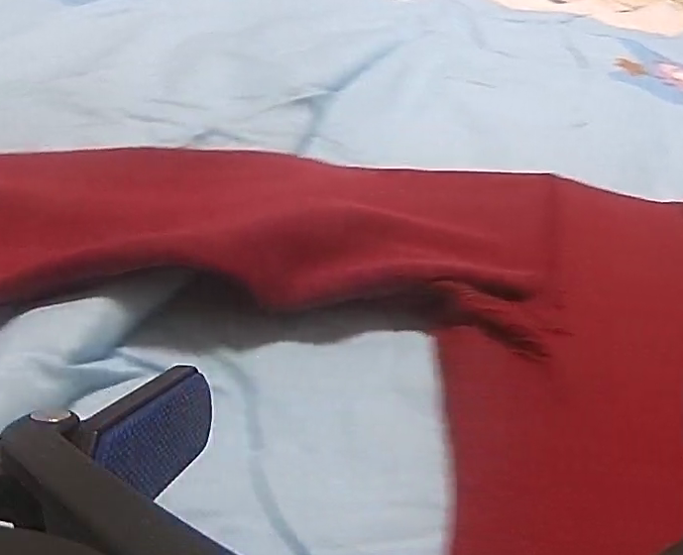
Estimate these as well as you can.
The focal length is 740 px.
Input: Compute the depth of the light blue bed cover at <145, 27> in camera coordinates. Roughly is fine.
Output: 0.56 m
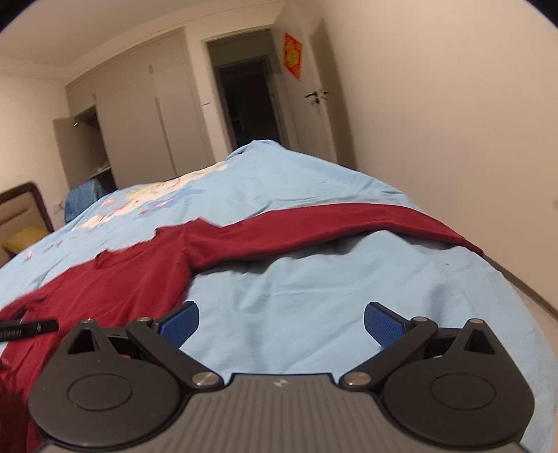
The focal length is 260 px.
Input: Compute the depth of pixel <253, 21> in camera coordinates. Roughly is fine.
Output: 2.16 m
